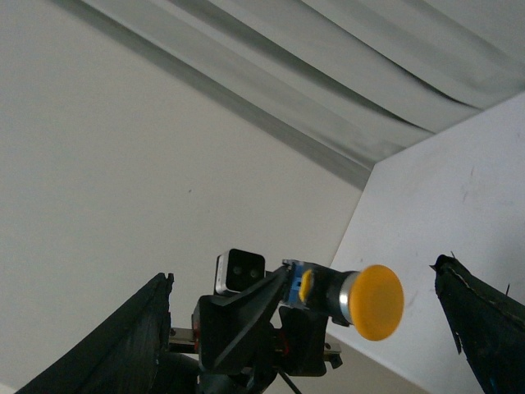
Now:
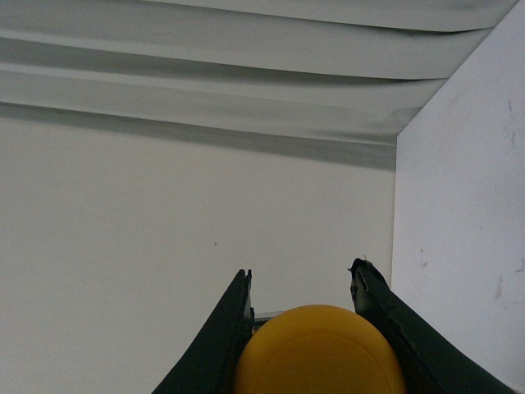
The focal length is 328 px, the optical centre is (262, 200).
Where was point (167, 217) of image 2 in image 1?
[155, 152]
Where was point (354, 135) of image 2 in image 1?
[343, 147]
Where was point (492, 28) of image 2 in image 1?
[482, 110]
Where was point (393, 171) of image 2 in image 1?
[361, 190]
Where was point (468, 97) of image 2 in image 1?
[444, 154]
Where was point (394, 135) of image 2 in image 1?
[374, 161]
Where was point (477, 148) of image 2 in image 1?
[436, 195]
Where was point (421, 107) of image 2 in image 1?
[404, 147]
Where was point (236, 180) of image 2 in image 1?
[230, 144]
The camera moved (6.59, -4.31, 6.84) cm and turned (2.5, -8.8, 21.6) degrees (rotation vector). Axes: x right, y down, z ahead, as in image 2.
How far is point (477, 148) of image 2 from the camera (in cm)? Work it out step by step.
In image 1: (436, 195)
Lens distortion: small
Without the rotation = (436, 195) rotated by (-2.5, 8.8, -21.6) degrees = (491, 129)
Shift in y = 129 - 148 = -19 px
Pixels from centre = 129 - 200 = -71 px
Depth = (focal length * move down - pixels from centre * move ahead) / shift = (328 * (-4.31) - (-71) * 6.84) / (-19) = (-1413.68 - (-485.64)) / (-19) = -928.04 / (-19) = 48.8 cm
